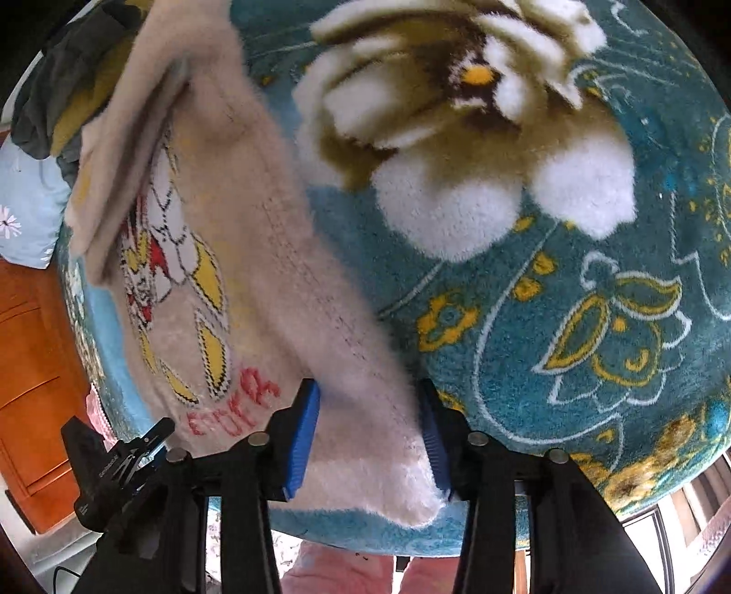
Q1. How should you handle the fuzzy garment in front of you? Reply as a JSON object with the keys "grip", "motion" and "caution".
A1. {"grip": "pinch a fold of the fabric gently", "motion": "lift slowly and keep the fabric from dragging", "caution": "avoid snagging or stretching the soft fibres"}

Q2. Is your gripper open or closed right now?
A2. My gripper is open, with a clear gap between its two fingers.

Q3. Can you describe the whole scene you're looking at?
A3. I'm looking down at a bed-like surface covered by a plush teal cover with a big white and brown flower and yellow and white floral outlines. A fuzzy beige-pink garment with a colourful design and red lettering lies across it, near my black gripper. Dark and mustard-coloured fabric is bunched at the upper left, and reddish-brown wooden furniture stands on the left.

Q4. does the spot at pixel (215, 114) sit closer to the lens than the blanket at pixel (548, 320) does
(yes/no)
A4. no

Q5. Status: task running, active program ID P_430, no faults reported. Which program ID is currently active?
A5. The active program ID is P_430.

